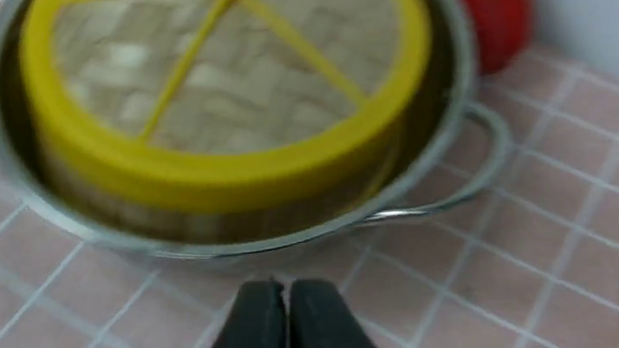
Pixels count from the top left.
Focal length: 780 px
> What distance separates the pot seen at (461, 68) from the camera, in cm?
36.9 centimetres
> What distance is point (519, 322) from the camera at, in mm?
383 millimetres
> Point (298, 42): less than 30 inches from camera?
yep
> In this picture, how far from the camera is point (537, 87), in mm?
479 millimetres
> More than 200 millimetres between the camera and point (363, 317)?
yep
